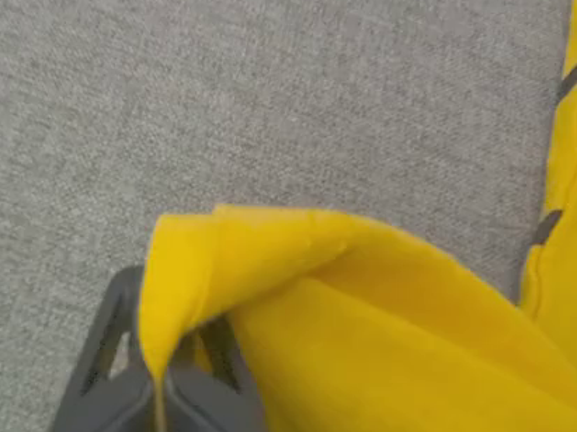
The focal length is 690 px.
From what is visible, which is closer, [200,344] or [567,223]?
[200,344]

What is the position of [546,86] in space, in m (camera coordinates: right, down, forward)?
(0.061, -0.031, 0.175)

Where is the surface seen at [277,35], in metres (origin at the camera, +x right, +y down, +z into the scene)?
(-0.003, -0.040, 0.156)

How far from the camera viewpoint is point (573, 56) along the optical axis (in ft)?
0.580

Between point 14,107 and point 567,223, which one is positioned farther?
point 567,223

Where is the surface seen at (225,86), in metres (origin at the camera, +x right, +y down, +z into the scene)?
(-0.014, -0.027, 0.146)

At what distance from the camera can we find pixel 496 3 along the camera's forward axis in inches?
7.16

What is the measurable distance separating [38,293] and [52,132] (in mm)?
33

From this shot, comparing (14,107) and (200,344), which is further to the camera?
(14,107)

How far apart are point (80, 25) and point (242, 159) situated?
4.5 cm

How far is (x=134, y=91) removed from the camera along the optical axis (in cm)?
13.9

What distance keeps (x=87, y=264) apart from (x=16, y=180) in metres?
0.021

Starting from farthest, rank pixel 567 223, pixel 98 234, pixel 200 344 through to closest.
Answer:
1. pixel 567 223
2. pixel 98 234
3. pixel 200 344

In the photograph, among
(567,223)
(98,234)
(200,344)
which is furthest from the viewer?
(567,223)

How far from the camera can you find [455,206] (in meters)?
0.153

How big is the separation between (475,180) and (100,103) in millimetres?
82

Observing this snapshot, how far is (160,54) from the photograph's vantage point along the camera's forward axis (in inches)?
5.69

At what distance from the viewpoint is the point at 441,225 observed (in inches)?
5.89

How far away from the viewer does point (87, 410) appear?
7.5 cm

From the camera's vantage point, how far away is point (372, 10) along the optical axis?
0.168 meters

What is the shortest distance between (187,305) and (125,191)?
0.048 m

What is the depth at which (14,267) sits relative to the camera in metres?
0.120

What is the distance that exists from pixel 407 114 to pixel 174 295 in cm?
8.6
